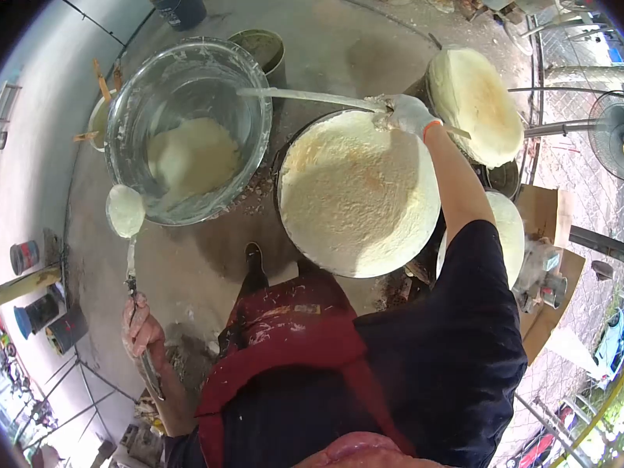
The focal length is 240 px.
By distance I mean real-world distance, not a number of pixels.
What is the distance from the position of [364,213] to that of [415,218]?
13.4 cm

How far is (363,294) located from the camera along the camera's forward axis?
1.457 m

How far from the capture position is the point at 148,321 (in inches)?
10.08

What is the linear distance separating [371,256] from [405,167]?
0.224 m

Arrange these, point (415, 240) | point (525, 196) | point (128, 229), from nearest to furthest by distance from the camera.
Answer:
point (128, 229) < point (415, 240) < point (525, 196)

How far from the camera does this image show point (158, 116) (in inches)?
24.84

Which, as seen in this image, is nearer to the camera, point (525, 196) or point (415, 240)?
point (415, 240)

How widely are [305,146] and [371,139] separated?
0.483 ft

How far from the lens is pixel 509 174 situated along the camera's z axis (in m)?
0.985

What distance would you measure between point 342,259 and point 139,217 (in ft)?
1.379

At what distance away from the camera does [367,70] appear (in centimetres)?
108.8

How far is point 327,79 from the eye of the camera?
1124 millimetres

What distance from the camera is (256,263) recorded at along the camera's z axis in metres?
1.188

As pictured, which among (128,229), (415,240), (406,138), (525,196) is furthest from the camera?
(525,196)

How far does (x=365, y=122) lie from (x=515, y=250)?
0.611 m

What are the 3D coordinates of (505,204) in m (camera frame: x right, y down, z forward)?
(0.566, -0.097, 0.532)

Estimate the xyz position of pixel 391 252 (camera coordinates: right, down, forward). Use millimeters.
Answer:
(188, 42, 547)

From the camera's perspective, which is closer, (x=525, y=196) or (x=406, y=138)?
(x=406, y=138)

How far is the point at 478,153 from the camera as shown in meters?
0.520

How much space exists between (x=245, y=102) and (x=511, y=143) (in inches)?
34.30

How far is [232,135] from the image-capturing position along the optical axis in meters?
0.706

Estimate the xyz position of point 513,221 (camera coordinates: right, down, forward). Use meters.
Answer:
(0.616, -0.052, 0.545)
